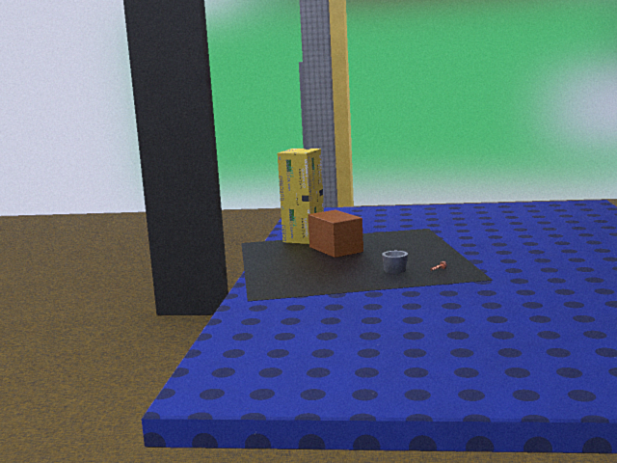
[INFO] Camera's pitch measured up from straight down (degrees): 77
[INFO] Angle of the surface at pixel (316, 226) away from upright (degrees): 0
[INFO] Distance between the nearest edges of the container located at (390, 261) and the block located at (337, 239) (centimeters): 8.8
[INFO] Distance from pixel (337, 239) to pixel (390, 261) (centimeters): 11.6
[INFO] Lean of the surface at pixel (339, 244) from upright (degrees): 0
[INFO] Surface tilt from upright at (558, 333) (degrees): 90
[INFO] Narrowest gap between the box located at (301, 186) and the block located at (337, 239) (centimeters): 1.3
